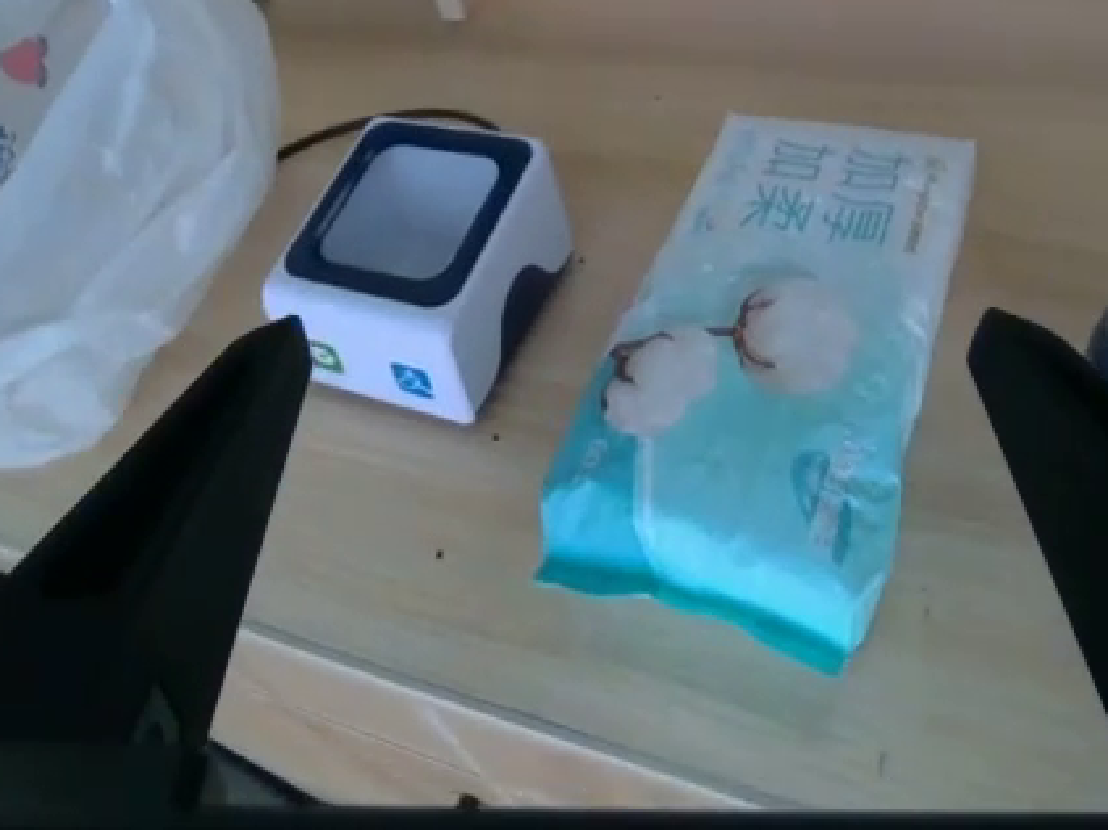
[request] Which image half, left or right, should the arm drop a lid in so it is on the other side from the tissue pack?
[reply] left
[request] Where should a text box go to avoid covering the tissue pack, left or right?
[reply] left
